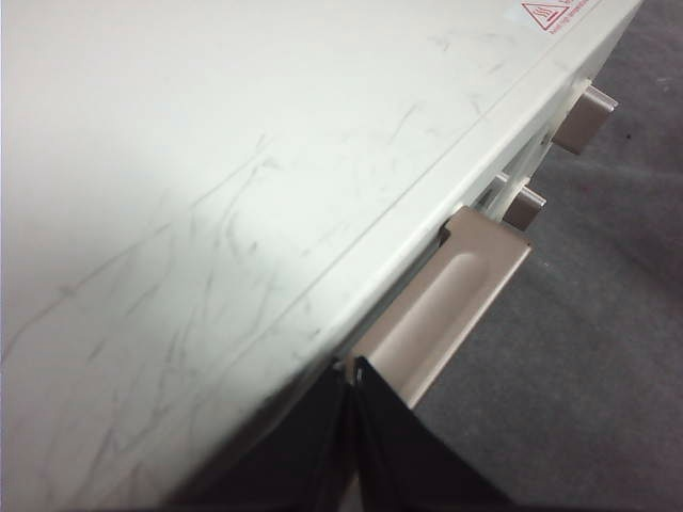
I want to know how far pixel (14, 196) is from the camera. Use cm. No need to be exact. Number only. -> 13
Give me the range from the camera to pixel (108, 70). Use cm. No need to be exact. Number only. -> 16
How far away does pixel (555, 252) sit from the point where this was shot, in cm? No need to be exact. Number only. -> 39
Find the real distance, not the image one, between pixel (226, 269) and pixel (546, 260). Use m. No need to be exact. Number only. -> 0.32
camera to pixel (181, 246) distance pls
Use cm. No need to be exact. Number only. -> 13
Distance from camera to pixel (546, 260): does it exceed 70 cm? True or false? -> False.
